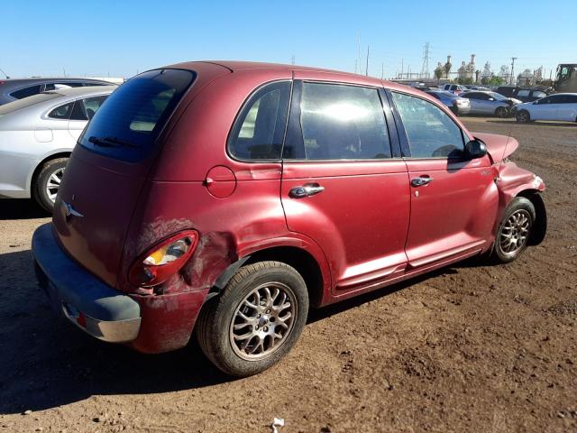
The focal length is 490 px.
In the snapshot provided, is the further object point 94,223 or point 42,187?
point 42,187

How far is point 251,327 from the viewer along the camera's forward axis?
291cm

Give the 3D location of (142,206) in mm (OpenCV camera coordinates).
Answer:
(-753, -54, 2508)

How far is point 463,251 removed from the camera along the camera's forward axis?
13.8 feet

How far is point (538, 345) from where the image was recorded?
3.38m

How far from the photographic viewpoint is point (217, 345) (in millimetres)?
2729

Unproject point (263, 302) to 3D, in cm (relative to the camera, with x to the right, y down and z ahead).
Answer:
(-15, 52, 294)

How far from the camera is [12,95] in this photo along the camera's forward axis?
10.8 meters

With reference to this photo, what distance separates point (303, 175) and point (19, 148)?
13.8ft

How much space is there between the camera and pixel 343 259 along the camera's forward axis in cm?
325

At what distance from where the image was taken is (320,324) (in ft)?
12.0

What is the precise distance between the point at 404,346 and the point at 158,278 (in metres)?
1.80

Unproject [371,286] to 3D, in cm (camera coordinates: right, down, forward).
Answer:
(61, 51, 353)

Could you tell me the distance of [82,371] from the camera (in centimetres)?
300

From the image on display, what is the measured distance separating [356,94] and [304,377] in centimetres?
195

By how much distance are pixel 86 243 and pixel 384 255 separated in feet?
6.64

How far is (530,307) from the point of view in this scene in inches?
156

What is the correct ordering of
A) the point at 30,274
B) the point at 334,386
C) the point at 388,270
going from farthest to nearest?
the point at 30,274 → the point at 388,270 → the point at 334,386

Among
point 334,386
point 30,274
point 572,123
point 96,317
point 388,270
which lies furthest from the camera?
point 572,123

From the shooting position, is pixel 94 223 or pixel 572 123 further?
pixel 572 123

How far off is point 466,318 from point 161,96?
2759 mm

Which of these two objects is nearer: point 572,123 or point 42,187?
point 42,187

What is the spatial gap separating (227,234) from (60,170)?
416 cm
